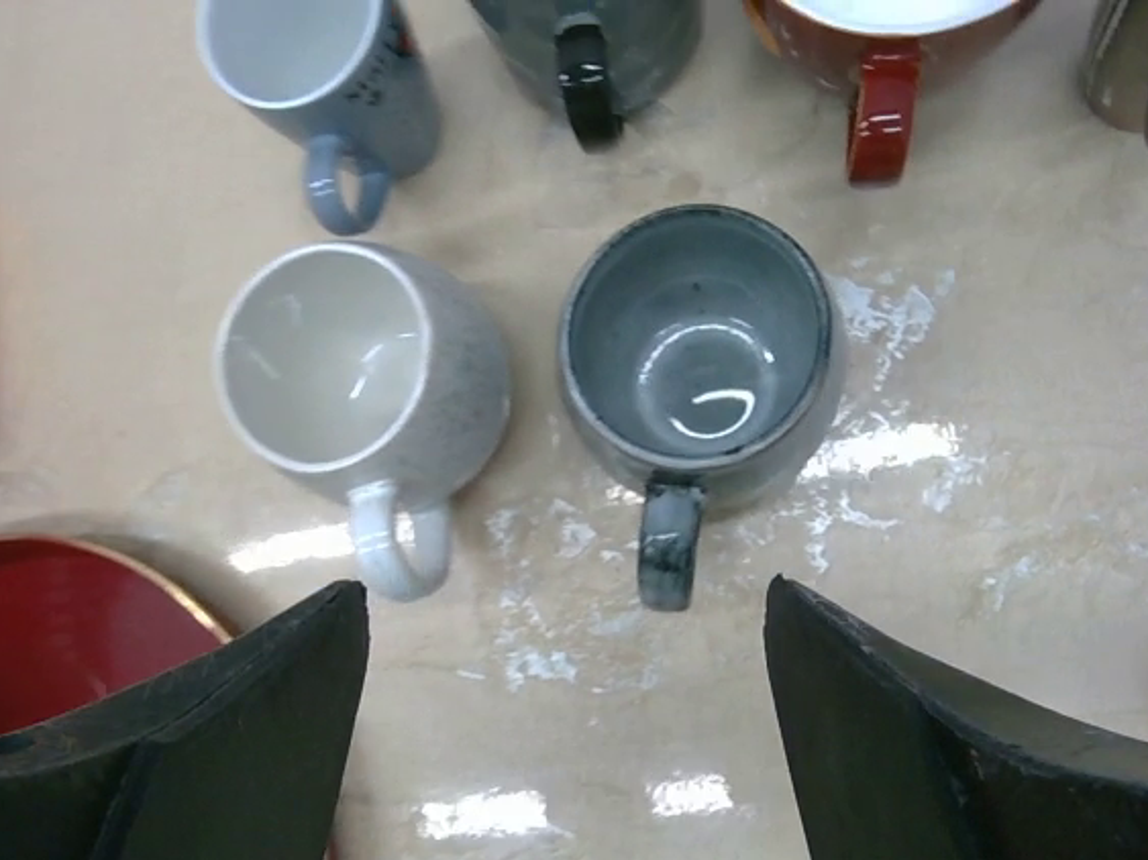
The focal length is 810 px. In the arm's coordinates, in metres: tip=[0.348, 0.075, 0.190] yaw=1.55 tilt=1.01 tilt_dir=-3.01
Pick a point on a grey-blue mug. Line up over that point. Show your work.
Grey-blue mug: at (702, 347)
Going straight down, the gripper lands at: (647, 598)
Offset right in the picture ≈ 0.015 m
Offset up in the picture ≈ 0.096 m
Picture right, in the arm's axes = (cos(yaw), sin(yaw)) = (cos(1.55), sin(1.55)) = (0.021, 1.000)
Picture up, in the arm's axes = (-sin(yaw), cos(yaw)) = (-1.000, 0.021)
Move = offset right · picture right + offset up · picture up = 0.015 · (0.021, 1.000) + 0.096 · (-1.000, 0.021) = (-0.096, 0.017) m
Target = tip + move = (0.348, 0.075) + (-0.096, 0.017) = (0.252, 0.092) m
Length of the move = √((-0.096)² + 0.017²) = 0.097 m
Lined up to begin with (within 0.02 m)? 0.097 ≥ 0.02, so no
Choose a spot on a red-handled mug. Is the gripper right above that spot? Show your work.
Red-handled mug: at (873, 51)
Going straight down, the gripper lands at: (647, 598)
Offset right in the picture ≈ 0.074 m
Offset up in the picture ≈ 0.165 m
Picture right, in the arm's axes = (cos(yaw), sin(yaw)) = (cos(1.55), sin(1.55)) = (0.021, 1.000)
Picture up, in the arm's axes = (-sin(yaw), cos(yaw)) = (-1.000, 0.021)
Move = offset right · picture right + offset up · picture up = 0.074 · (0.021, 1.000) + 0.165 · (-1.000, 0.021) = (-0.163, 0.077) m
Target = tip + move = (0.348, 0.075) + (-0.163, 0.077) = (0.185, 0.152) m
Length of the move = √((-0.163)² + 0.077²) = 0.180 m
Lined up (within 0.02 m)? 0.180 ≥ 0.02, so no
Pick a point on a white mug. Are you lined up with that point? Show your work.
White mug: at (361, 367)
Going straight down, the gripper lands at: (647, 598)
Offset right in the picture ≈ -0.130 m
Offset up in the picture ≈ 0.098 m
Picture right, in the arm's axes = (cos(yaw), sin(yaw)) = (cos(1.55), sin(1.55)) = (0.021, 1.000)
Picture up, in the arm's axes = (-sin(yaw), cos(yaw)) = (-1.000, 0.021)
Move = offset right · picture right + offset up · picture up = -0.130 · (0.021, 1.000) + 0.098 · (-1.000, 0.021) = (-0.101, -0.128) m
Target = tip + move = (0.348, 0.075) + (-0.101, -0.128) = (0.247, -0.053) m
Length of the move = √((-0.101)² + (-0.128)²) = 0.163 m
Lined up (within 0.02 m)? 0.163 ≥ 0.02, so no
